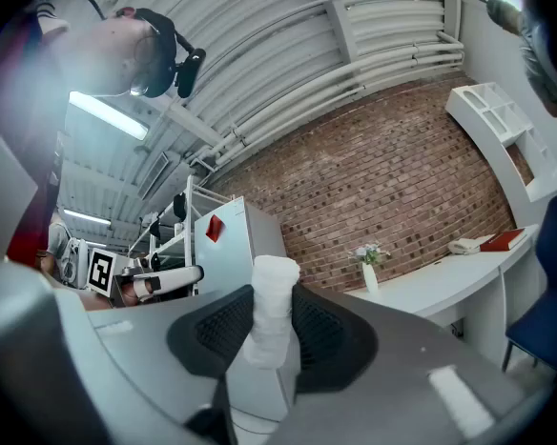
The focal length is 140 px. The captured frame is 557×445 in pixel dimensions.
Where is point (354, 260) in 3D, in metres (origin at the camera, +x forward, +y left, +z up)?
(1.039, -0.592, -0.301)

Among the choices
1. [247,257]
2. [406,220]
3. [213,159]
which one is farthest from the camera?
[213,159]

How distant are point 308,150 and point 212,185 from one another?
61.24 inches

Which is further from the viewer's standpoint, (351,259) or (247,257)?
(351,259)

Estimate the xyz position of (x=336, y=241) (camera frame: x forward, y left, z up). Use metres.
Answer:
(1.134, -0.474, -0.158)

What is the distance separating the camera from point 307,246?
1.24 m

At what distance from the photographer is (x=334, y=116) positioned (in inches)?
52.59

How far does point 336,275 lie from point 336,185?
775 millimetres

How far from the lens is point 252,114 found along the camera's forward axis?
59.54 inches

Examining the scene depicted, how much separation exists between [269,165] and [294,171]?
0.36 m

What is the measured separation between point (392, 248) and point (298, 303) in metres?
1.18

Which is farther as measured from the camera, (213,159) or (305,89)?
(213,159)

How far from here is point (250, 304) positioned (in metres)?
0.10

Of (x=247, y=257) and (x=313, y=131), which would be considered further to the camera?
(x=313, y=131)

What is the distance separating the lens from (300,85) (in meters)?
1.26

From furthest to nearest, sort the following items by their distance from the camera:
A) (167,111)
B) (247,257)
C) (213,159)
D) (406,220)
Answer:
(213,159), (167,111), (406,220), (247,257)

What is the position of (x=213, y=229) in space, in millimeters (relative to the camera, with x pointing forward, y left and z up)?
(886, 426, -46)

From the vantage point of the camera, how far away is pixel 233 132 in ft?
4.54

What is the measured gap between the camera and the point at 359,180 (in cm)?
112.3

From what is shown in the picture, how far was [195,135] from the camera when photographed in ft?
5.22

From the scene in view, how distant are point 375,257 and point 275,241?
27.91 inches

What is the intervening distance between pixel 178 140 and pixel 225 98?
2.878 ft

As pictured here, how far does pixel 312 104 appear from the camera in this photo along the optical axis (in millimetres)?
1226
